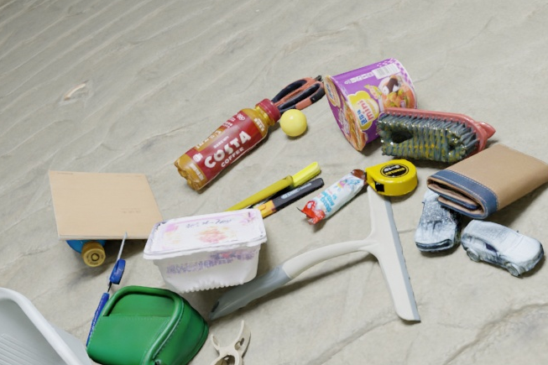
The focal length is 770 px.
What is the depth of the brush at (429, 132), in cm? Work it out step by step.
Opposite edges: (376, 124), (492, 136)
Physical size across the view ≈ 14.5 cm
Size in pixels = √((492 − 376)² + (136 − 124)²) = 117 px
Distance from the camera = focal length × physical size / size in pixels = 770 × 14.5 / 117 = 95.4 cm
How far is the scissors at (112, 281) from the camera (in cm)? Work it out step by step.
Opposite edges: (127, 236), (86, 345)
Physical size across the view ≈ 15.1 cm
Size in pixels = √((127 − 86)² + (345 − 236)²) = 116 px
Distance from the camera = focal length × physical size / size in pixels = 770 × 15.1 / 116 = 100.2 cm
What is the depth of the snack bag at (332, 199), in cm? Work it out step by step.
Opposite edges: (306, 217), (365, 175)
Physical size across the view ≈ 9.2 cm
Size in pixels = √((365 − 306)² + (217 − 175)²) = 72 px
Distance from the camera = focal length × physical size / size in pixels = 770 × 9.2 / 72 = 98.4 cm
